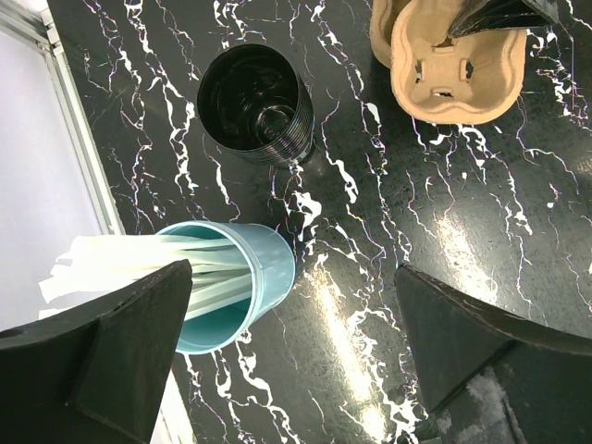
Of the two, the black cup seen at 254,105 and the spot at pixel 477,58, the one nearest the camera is the spot at pixel 477,58.
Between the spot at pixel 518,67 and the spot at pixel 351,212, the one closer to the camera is the spot at pixel 518,67.
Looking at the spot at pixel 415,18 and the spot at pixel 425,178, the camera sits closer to the spot at pixel 415,18.
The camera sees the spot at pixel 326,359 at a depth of 16.4 inches.
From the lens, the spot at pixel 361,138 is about 16.2 inches away.
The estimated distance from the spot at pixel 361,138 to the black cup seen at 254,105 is 5.0 inches.
